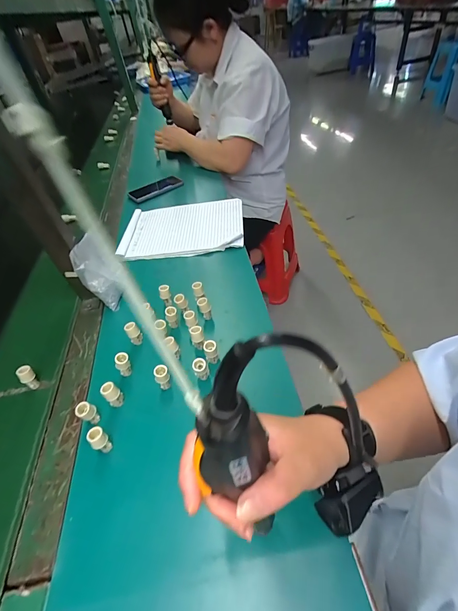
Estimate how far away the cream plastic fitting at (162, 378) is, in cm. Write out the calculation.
Opposite edges: (157, 365), (166, 389)
Real size ≈ 3.8 cm
Apparent size = √((166 − 157)² + (389 − 365)²) = 26 px
Focal length ≈ 300 px
Distance = focal length × real size / apparent size = 300 × 3.8 / 26 = 43.8 cm
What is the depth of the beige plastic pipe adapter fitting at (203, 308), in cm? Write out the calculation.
Opposite edges: (200, 297), (209, 320)
Real size ≈ 4.2 cm
Apparent size = √((209 − 200)² + (320 − 297)²) = 25 px
Distance = focal length × real size / apparent size = 300 × 4.2 / 25 = 50.4 cm
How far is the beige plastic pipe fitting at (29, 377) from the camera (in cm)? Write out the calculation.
Opposite edges: (21, 366), (34, 390)
Real size ≈ 4.4 cm
Apparent size = √((34 − 21)² + (390 − 366)²) = 27 px
Distance = focal length × real size / apparent size = 300 × 4.4 / 27 = 48.9 cm
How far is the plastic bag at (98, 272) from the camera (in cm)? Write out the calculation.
Opposite edges: (76, 244), (117, 309)
Real size ≈ 15.0 cm
Apparent size = √((117 − 76)² + (309 − 244)²) = 77 px
Distance = focal length × real size / apparent size = 300 × 15.0 / 77 = 58.4 cm
